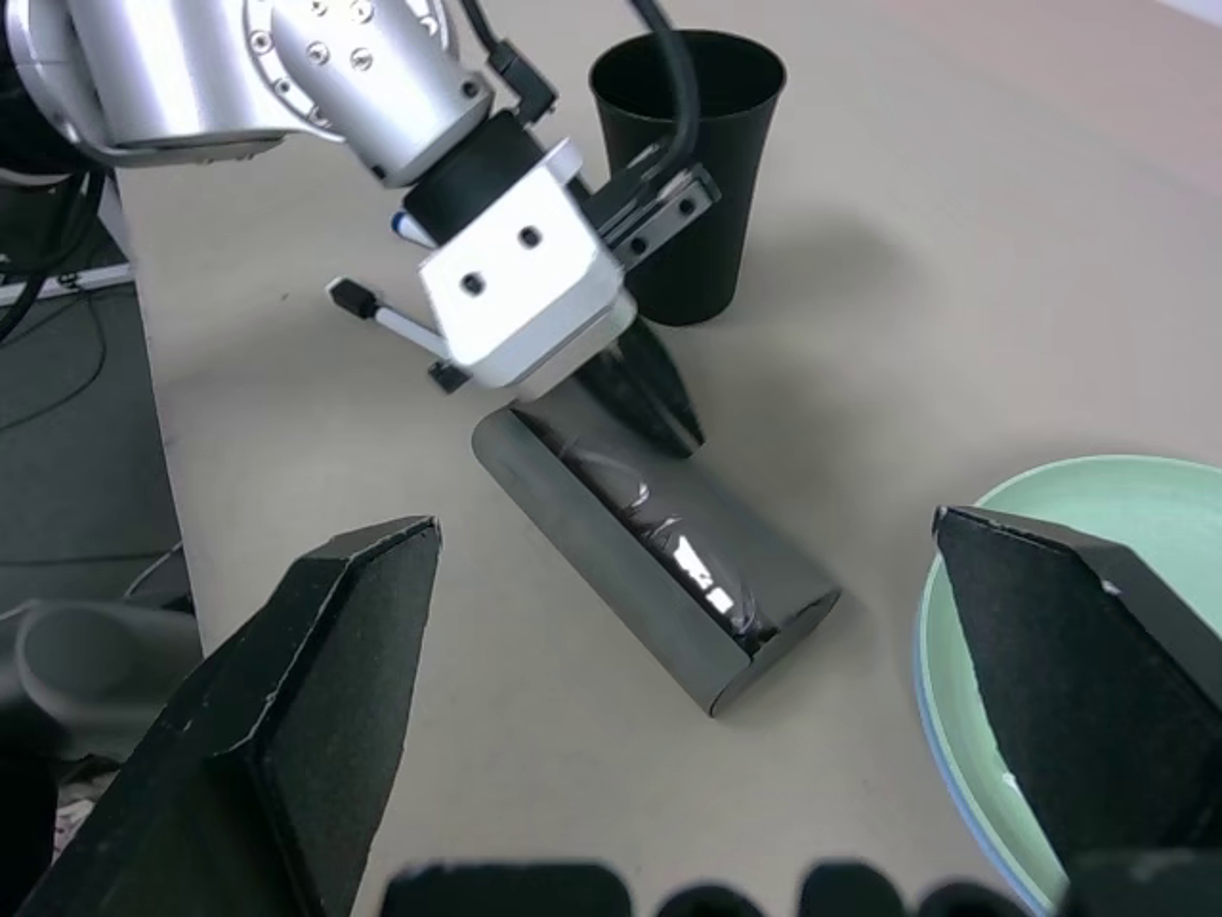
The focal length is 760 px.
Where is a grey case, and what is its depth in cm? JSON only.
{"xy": [650, 554], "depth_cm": 27.7}
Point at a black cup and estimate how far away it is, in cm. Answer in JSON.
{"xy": [688, 155], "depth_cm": 22.6}
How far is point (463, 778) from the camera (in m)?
0.256
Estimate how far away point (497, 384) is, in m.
0.205
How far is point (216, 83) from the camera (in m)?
0.222
